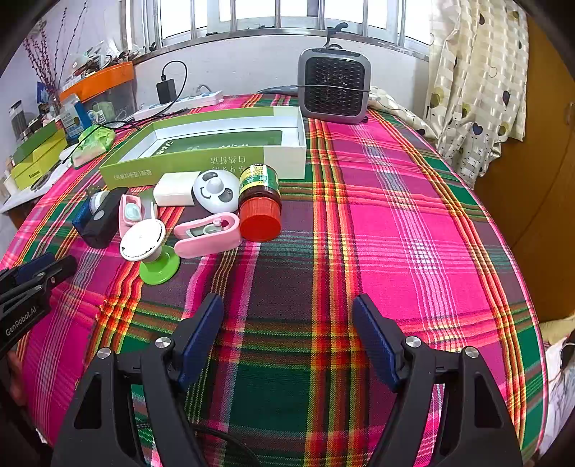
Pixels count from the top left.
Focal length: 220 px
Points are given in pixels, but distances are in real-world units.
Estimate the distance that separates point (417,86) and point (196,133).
74.8 centimeters

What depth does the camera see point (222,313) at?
11.2 centimeters

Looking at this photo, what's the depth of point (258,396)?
8.7 centimeters

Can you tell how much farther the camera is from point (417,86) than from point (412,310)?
41.8 centimeters

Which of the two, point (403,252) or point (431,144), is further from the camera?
point (431,144)

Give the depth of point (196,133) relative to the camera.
29.4 centimeters

